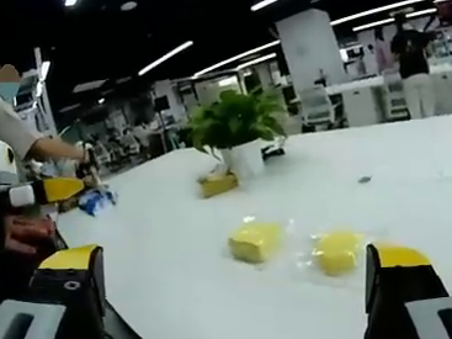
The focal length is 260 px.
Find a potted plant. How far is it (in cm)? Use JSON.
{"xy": [230, 126], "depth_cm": 83.3}
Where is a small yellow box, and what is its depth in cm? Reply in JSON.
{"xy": [255, 240], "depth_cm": 45.8}
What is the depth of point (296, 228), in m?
0.525
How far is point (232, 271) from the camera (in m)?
0.440
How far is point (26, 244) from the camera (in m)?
0.252
